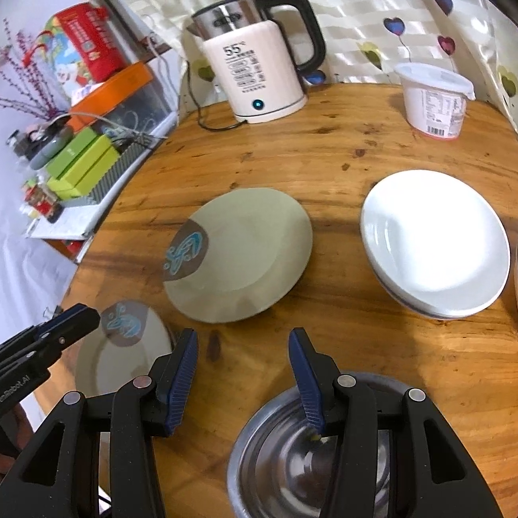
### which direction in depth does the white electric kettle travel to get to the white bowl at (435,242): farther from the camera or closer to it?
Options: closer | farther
closer

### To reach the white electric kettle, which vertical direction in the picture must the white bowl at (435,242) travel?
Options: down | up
up

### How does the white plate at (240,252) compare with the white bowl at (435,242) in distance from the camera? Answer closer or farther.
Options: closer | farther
farther

